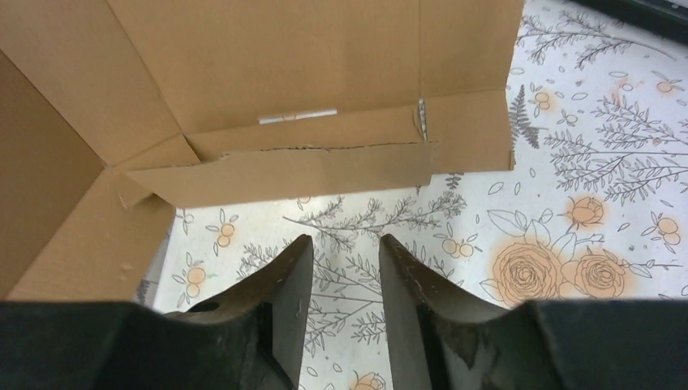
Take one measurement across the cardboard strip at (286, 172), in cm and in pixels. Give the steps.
Physical size ≈ 18.2 cm
Endpoints: (144, 186), (431, 159)
Size in the image = √((431 − 144)² + (186 − 159)²) = 288 px
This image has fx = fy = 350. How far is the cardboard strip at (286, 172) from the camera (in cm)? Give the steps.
Depth = focal length × physical size / size in the image = 350 × 18.2 / 288 = 22.1 cm
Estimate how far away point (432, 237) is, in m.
0.225
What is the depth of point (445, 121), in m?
0.222
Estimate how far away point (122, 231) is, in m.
0.225
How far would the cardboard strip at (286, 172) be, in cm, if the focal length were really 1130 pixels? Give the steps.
Depth = focal length × physical size / size in the image = 1130 × 18.2 / 288 = 71.4 cm
